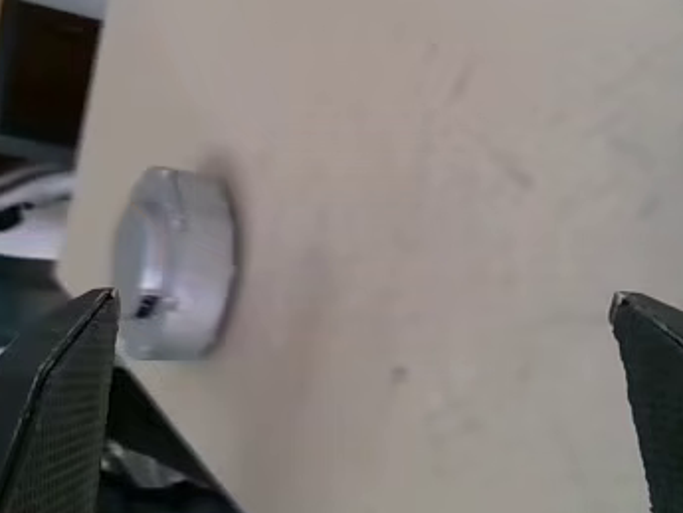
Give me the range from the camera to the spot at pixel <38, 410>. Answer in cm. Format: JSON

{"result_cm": 7.4}

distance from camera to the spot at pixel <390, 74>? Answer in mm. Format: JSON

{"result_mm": 239}

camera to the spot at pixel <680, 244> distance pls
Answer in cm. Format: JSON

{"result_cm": 15.0}

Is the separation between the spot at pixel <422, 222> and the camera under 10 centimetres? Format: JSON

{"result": false}

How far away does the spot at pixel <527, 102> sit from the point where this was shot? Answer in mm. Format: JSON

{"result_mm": 188}

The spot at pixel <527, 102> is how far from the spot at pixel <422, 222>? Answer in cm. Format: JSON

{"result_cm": 4.8}

